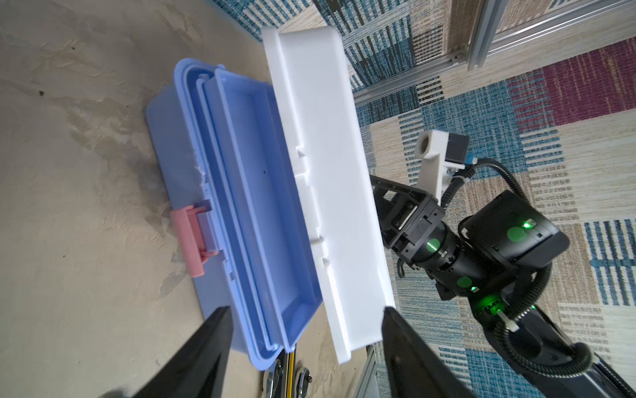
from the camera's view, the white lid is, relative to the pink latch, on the right.
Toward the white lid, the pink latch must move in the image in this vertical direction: up.
